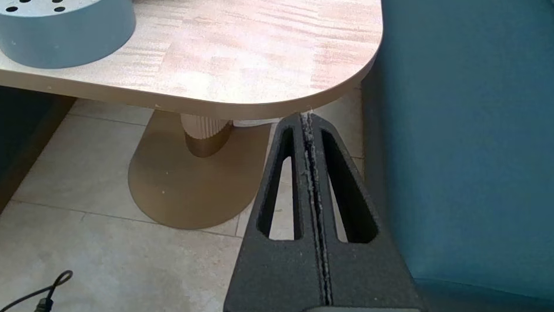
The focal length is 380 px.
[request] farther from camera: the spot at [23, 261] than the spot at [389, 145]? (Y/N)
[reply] Y
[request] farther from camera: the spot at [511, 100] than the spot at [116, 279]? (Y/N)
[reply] N
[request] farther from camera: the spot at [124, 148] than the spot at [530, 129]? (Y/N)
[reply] Y
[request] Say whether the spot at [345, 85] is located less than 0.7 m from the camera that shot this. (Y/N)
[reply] Y
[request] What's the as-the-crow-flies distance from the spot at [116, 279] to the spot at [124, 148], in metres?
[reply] 0.385 m
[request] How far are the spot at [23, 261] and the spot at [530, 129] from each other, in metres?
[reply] 1.115 m
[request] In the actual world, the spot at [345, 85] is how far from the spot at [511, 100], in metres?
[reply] 0.550 m
